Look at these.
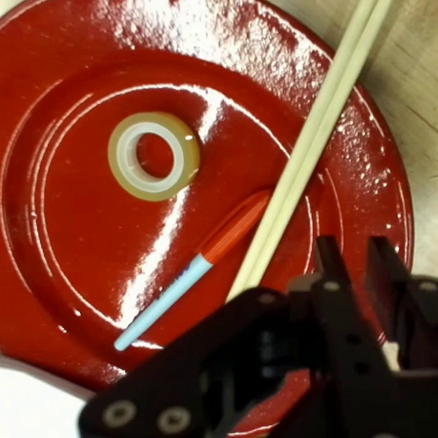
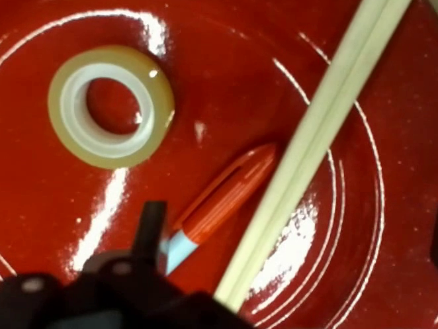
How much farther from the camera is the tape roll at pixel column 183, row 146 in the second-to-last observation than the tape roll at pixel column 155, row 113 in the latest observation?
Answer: 4.9 cm
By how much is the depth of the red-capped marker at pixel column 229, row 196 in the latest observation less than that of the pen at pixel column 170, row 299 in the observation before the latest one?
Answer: 6.8 cm
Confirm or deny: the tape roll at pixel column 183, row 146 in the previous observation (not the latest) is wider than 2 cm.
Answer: Yes
